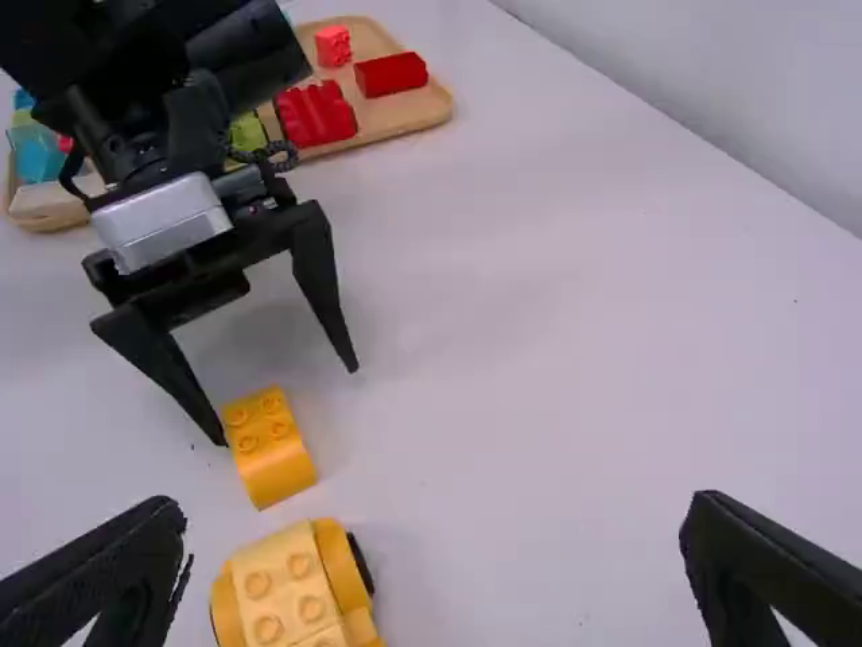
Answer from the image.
### Estimate the camera's range to the small yellow block seen at (271, 454). Answer in mm. A rough figure will do. Number only.
247

### Where does the small yellow block seen at (271, 454) sit, left or right, with respect to the gripper?
left

